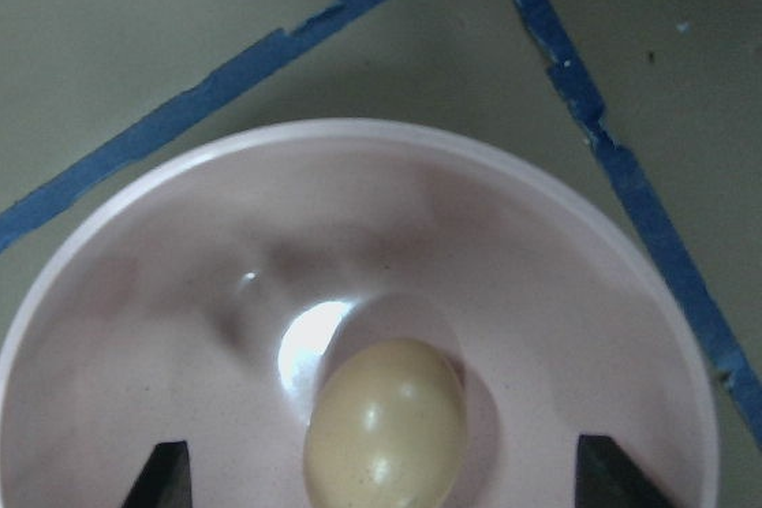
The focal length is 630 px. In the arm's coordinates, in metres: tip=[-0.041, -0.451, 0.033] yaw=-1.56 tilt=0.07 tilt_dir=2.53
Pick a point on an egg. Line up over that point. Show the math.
Egg: pixel (384, 437)
Going straight down, the gripper lands at: (377, 455)
Gap right in the image ≈ 0.002 m
Gap up in the image ≈ 0.006 m
Image right, in the arm's axes = (cos(yaw), sin(yaw)) = (cos(-1.56), sin(-1.56)) = (0.011, -1.000)
Image up, in the arm's axes = (-sin(yaw), cos(yaw)) = (1.000, 0.011)
Move = gap right × image right + gap up × image up = 0.002 × (0.011, -1.000) + 0.006 × (1.000, 0.011) = (0.006, -0.002) m
Goal = tip + move = (-0.041, -0.451) + (0.006, -0.002) = (-0.035, -0.453) m
Length of the move = √(0.006² + (-0.002)²) = 0.006 m
Lined up before the move (within 0.02 m)? 0.006 < 0.02, so yes
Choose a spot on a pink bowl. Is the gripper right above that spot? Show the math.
Pink bowl: pixel (161, 307)
Going straight down, the gripper lands at: (377, 455)
Gap right in the image ≈ -0.058 m
Gap up in the image ≈ 0.035 m
Image right, in the arm's axes = (cos(yaw), sin(yaw)) = (cos(-1.56), sin(-1.56)) = (0.011, -1.000)
Image up, in the arm's axes = (-sin(yaw), cos(yaw)) = (1.000, 0.011)
Move = gap right × image right + gap up × image up = -0.058 × (0.011, -1.000) + 0.035 × (1.000, 0.011) = (0.034, 0.058) m
Goal = tip + move = (-0.041, -0.451) + (0.034, 0.058) = (-0.007, -0.393) m
Length of the move = √(0.034² + 0.058²) = 0.067 m
Lined up (within 0.02 m)? 0.067 ≥ 0.02, so no
